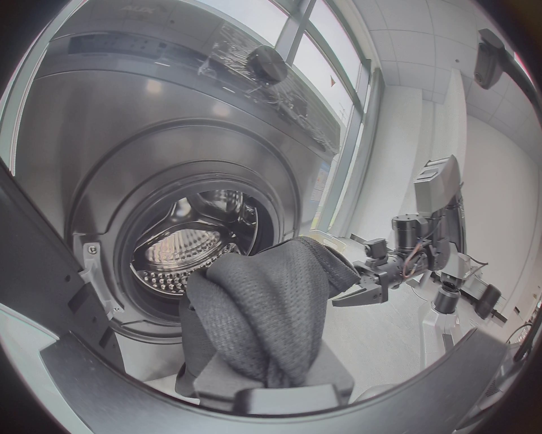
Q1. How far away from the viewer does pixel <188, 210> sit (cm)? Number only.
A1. 44.5

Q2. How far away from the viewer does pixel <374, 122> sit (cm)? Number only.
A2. 167.4

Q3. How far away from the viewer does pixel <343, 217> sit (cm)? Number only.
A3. 204.1

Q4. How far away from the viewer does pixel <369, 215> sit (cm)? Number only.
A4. 201.3

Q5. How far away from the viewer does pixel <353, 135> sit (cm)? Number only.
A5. 171.9

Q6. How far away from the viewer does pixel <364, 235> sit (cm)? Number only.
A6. 209.4

